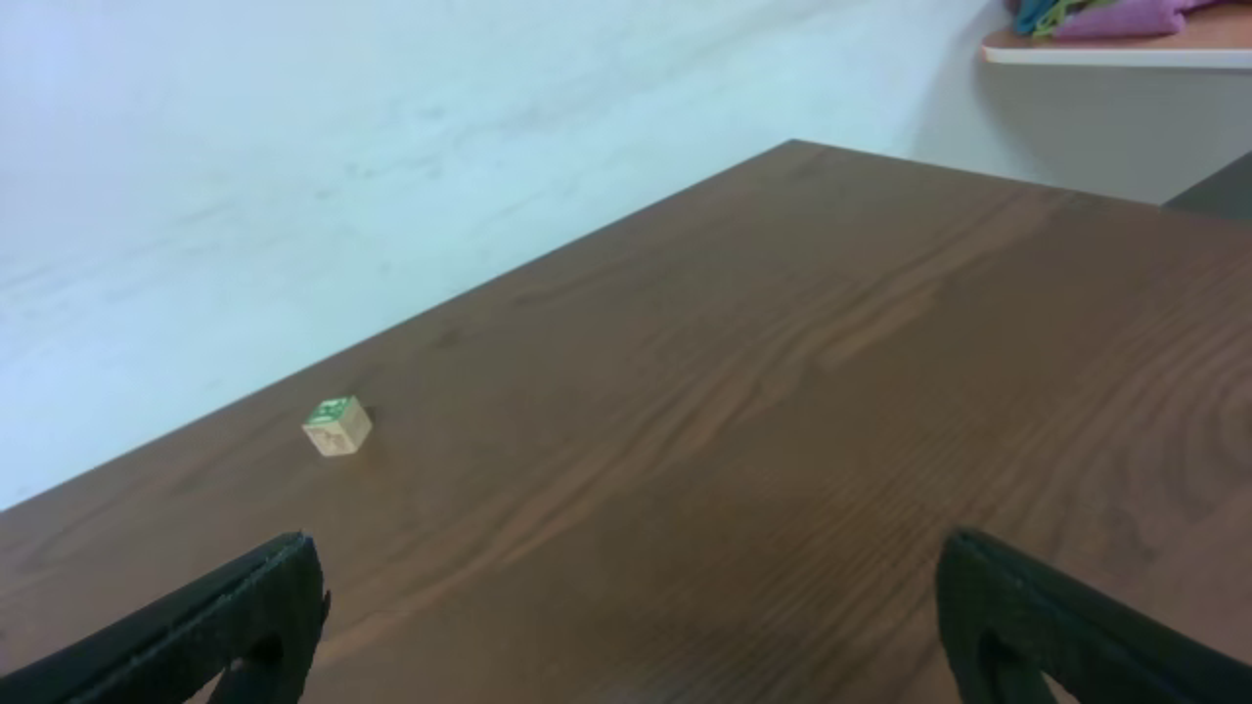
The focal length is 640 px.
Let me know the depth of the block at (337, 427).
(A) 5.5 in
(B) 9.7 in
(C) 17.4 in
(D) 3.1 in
C

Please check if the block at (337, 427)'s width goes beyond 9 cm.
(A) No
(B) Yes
A

